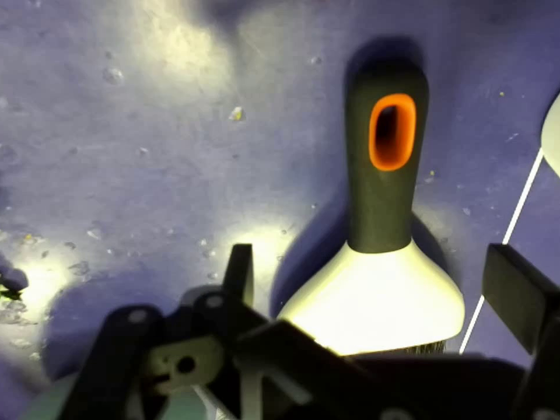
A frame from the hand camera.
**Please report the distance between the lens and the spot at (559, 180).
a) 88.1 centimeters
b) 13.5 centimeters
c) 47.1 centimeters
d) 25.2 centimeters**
d)

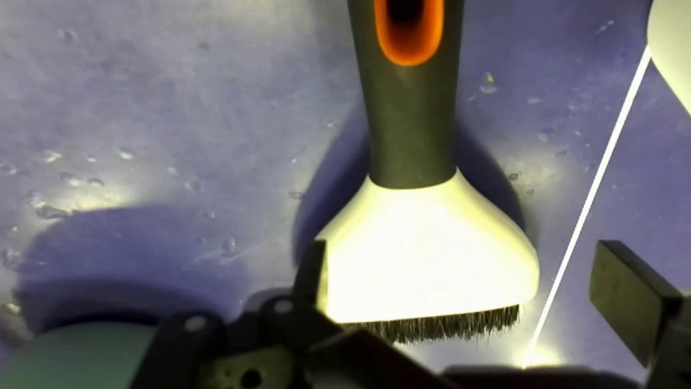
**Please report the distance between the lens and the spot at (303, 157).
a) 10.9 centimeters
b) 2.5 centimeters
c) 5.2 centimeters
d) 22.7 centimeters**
d)

